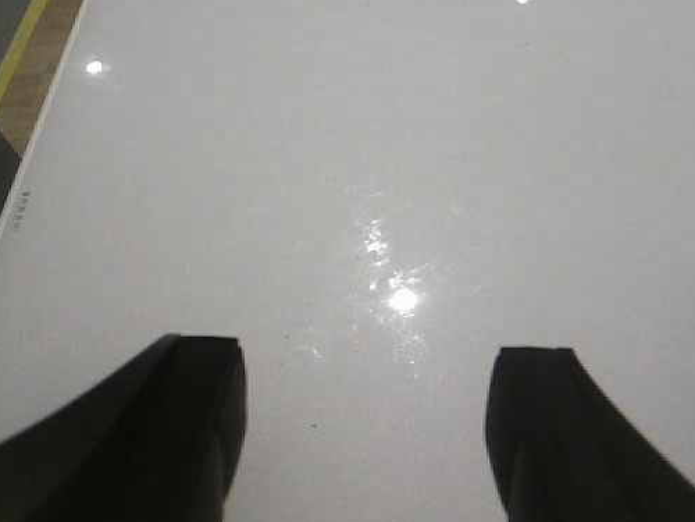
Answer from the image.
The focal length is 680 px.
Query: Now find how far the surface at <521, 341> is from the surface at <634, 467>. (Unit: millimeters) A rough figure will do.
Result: 387
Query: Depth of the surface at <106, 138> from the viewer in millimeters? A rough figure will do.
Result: 639
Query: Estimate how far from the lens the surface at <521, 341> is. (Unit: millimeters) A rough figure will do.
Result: 463
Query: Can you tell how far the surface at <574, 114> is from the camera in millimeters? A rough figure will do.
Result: 565
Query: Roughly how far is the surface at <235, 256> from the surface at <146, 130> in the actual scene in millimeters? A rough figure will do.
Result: 181
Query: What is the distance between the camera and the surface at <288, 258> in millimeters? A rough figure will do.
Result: 533
